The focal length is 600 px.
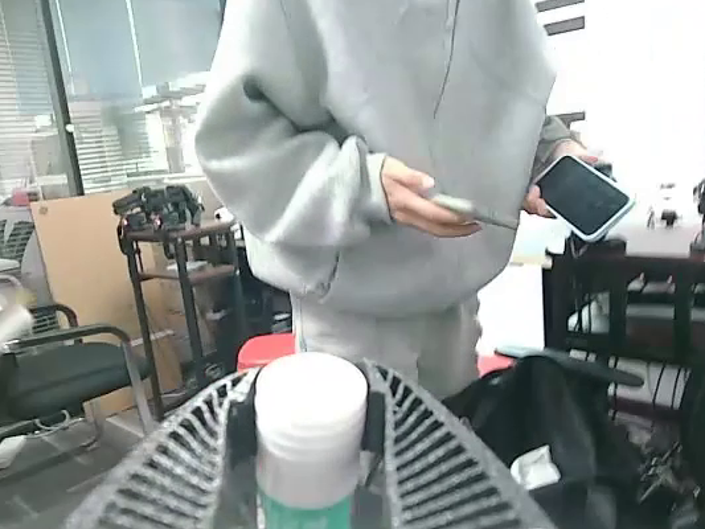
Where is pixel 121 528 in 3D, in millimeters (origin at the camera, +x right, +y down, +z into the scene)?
(-33, 37, 84)

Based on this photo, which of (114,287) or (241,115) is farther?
(114,287)

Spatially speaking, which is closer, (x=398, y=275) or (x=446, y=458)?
(x=446, y=458)

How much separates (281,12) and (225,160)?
15.7 centimetres

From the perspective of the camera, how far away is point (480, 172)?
0.70 meters

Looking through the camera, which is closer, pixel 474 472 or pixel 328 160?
pixel 474 472

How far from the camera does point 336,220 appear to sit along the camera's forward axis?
624mm

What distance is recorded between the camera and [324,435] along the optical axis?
0.377ft

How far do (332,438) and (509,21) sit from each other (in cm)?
66.3

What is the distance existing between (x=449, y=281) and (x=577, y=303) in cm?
49.0

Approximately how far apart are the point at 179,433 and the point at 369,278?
62.1cm

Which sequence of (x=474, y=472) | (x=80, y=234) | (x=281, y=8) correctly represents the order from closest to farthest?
(x=474, y=472) < (x=281, y=8) < (x=80, y=234)

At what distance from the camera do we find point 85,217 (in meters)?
2.41

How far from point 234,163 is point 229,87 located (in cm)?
7.5

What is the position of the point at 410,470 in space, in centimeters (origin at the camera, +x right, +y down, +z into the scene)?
(1.0, 3.4, 9.9)

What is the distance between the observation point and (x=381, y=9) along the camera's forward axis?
2.003 feet

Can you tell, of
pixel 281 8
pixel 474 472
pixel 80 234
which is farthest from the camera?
pixel 80 234

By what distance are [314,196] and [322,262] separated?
0.10 m

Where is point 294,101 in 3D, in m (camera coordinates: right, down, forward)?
(-0.060, -0.169, 0.624)

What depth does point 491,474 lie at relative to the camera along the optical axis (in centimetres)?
9.7

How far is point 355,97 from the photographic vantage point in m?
0.62

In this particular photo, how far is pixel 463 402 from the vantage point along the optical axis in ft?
2.90

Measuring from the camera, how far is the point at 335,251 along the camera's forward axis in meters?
0.70
